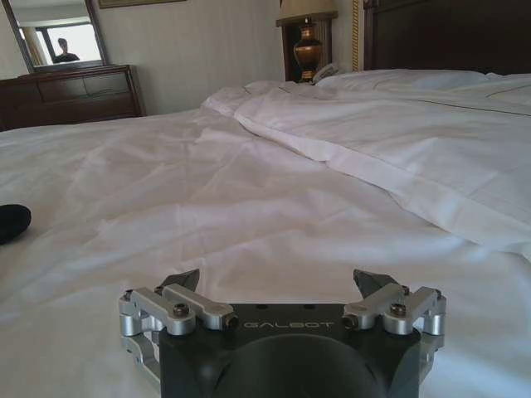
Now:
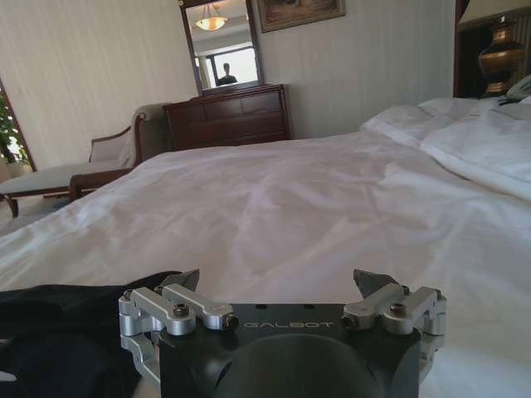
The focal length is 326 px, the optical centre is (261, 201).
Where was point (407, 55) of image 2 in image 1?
[246, 44]
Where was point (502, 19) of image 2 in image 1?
[306, 20]
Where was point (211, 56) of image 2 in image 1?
[43, 29]
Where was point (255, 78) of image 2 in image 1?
[97, 57]
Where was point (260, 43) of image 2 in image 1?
[100, 19]
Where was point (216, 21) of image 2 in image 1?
out of view
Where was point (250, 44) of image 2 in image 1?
[87, 19]
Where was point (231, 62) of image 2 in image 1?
[68, 38]
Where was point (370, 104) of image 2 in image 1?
[218, 88]
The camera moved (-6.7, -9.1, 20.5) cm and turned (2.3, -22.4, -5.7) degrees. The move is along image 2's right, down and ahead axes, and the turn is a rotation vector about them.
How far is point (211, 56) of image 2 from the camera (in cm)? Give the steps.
Match in image 1: (43, 29)
Lens distortion: small
Corrected for the turn = (43, 29) rotated by (-2.3, 22.4, 5.7) degrees = (211, 57)
Shift in y = 57 − 56 = 1 px, too small to triangulate
Estimated depth ≈ 328.6 cm
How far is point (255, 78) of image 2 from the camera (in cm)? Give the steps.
Match in image 1: (97, 57)
Lens distortion: small
Corrected for the turn = (97, 57) rotated by (-2.3, 22.4, 5.7) degrees = (250, 78)
Shift in x = 250 − 255 = -5 px, too small to triangulate
Estimated depth ≈ 329.6 cm
